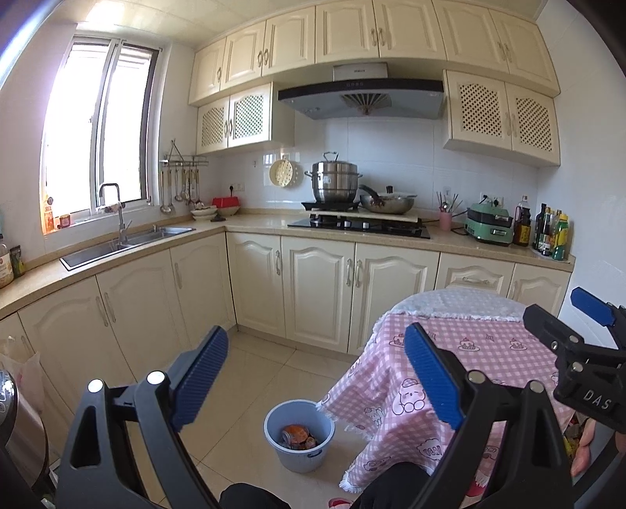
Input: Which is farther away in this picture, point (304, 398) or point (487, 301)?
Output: Point (304, 398)
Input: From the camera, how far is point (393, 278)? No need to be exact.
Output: Approx. 1106 millimetres
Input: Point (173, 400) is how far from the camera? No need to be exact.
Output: Approx. 69 millimetres
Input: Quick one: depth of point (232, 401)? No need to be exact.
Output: Approx. 1038 millimetres
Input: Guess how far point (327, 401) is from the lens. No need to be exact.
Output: Approx. 567 millimetres
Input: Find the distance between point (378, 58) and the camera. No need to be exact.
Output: Approx. 920 millimetres
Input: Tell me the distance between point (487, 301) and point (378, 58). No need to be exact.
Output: Approx. 1272 millimetres
